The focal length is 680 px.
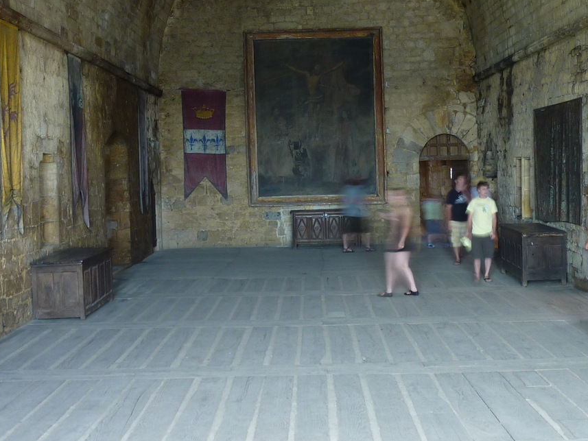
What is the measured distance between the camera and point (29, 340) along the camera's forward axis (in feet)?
23.9

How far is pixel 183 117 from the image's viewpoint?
49.2ft

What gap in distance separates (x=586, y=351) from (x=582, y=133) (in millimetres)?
3877

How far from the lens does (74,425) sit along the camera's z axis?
4824 millimetres

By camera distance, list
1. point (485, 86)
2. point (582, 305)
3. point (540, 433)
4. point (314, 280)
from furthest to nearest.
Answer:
point (485, 86)
point (314, 280)
point (582, 305)
point (540, 433)

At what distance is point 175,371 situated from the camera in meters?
6.05

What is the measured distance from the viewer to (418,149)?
49.1 feet

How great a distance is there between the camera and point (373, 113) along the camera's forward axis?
48.9ft

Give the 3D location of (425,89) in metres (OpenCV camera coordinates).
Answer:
(2.89, -2.90, 14.86)

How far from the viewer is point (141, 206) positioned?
43.6 ft

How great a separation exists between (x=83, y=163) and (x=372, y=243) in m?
7.03

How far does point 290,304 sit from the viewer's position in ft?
28.9

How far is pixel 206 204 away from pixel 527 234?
25.1ft

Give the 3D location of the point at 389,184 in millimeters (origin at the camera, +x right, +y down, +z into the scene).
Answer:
(2109, -813, 14945)

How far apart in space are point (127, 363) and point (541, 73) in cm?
797

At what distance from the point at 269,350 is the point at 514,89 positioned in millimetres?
7858

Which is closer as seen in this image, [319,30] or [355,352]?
[355,352]

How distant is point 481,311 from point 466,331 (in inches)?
40.1

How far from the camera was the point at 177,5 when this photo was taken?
14833mm

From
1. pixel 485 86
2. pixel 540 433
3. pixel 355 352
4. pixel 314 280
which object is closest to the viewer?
pixel 540 433

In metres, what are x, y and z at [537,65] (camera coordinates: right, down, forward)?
(3.96, -2.53, 10.93)

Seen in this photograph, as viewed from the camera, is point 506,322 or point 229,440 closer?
point 229,440
